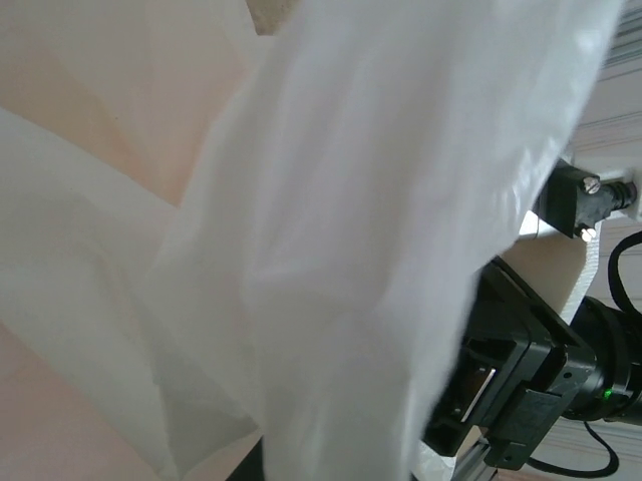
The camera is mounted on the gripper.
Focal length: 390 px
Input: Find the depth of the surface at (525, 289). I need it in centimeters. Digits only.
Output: 16.4
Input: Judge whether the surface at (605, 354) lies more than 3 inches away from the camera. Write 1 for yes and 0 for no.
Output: 1
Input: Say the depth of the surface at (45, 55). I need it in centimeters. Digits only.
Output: 21.4
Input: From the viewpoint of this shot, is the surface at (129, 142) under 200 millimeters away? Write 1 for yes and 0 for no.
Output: 0
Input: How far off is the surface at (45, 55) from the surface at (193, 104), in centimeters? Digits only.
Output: 9.4
